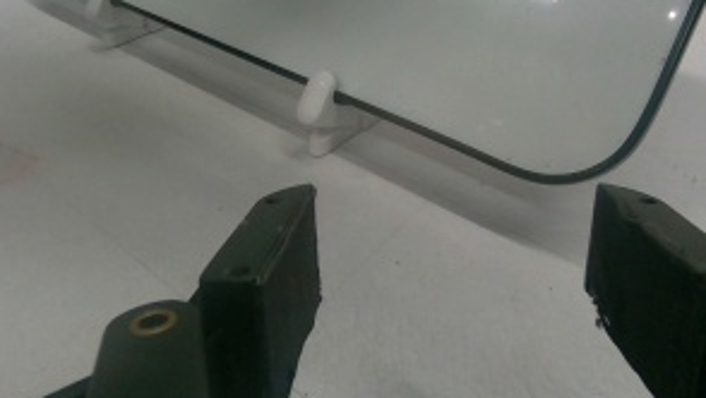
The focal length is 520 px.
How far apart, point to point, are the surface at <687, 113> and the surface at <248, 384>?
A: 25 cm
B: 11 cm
A
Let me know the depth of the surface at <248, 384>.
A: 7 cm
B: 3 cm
A
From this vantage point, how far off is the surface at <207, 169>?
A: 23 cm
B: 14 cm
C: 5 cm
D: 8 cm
A
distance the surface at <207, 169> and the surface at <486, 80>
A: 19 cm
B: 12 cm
B
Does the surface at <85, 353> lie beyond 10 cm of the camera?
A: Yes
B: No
A
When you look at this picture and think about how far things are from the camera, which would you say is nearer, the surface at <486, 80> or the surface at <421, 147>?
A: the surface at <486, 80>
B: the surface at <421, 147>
A
